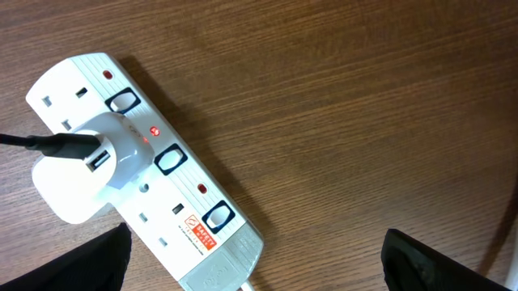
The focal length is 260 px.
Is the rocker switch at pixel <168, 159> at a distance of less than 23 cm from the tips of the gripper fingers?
yes
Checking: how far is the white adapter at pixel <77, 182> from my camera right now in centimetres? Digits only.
15.5
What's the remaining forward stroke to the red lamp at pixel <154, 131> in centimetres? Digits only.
10.5
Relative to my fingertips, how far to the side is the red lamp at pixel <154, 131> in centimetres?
left by 7.5
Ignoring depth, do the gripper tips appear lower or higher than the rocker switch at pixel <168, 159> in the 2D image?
lower
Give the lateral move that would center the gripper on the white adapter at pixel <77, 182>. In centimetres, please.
left by 10.7
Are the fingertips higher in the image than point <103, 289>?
yes
